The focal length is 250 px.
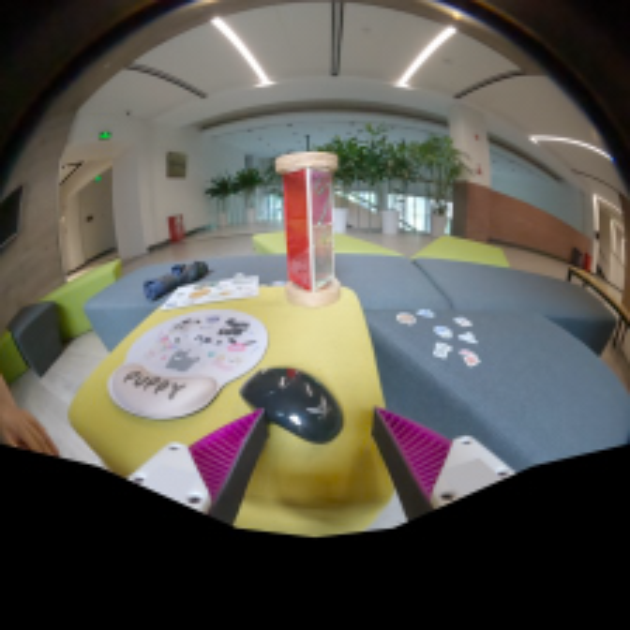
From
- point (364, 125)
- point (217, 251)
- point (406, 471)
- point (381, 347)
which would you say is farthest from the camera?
point (364, 125)

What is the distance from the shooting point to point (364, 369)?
10.96 inches

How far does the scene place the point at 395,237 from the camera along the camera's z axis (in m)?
3.573

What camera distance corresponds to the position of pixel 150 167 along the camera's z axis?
3.468m

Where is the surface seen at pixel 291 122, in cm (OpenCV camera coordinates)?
(-62.1, -491.3, 482.9)

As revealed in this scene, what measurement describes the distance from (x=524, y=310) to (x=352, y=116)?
6.403 meters

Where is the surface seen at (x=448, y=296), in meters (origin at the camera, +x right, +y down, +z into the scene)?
(0.347, -0.046, 0.574)

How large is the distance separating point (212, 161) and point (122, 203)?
127.00 inches

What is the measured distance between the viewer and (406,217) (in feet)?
14.801

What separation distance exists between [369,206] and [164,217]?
438.2cm

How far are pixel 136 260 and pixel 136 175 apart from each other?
1.751 metres

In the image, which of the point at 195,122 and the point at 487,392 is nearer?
the point at 487,392

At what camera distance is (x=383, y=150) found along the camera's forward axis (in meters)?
3.314

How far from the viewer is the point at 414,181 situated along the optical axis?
3624mm

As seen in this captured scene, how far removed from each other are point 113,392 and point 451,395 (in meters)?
0.436

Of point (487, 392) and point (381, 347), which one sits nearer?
point (487, 392)

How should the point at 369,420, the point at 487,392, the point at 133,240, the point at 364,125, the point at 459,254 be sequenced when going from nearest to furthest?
1. the point at 369,420
2. the point at 487,392
3. the point at 459,254
4. the point at 133,240
5. the point at 364,125

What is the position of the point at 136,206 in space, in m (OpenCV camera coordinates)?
(-3.520, -2.117, 3.490)

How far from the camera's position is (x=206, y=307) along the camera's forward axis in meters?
0.428

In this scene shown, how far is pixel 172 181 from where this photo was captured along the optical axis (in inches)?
169.57

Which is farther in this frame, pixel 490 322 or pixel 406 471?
pixel 490 322

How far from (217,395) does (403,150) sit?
14.407 feet

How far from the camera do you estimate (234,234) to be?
4.537 meters
